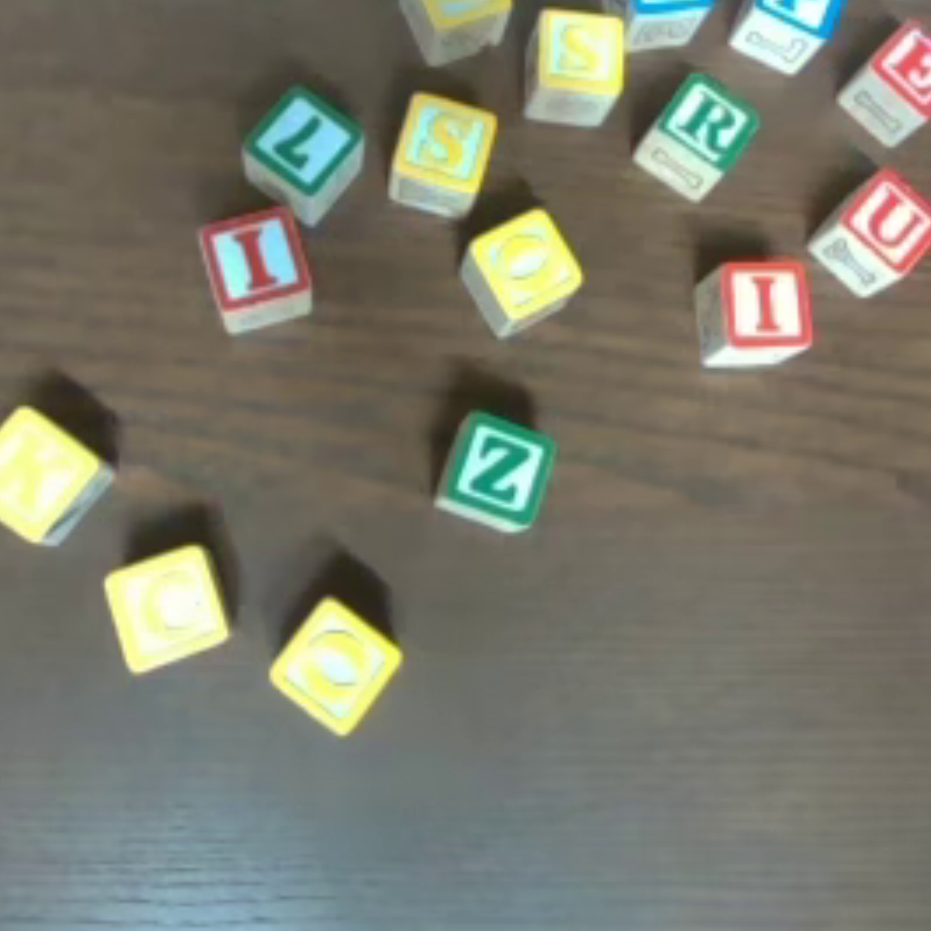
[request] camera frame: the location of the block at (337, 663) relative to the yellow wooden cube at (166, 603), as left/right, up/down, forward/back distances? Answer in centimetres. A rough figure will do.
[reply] 5cm to the right, 2cm down, 0cm forward.
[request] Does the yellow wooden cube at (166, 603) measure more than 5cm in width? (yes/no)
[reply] No.
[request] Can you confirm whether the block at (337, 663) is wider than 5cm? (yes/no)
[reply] No.
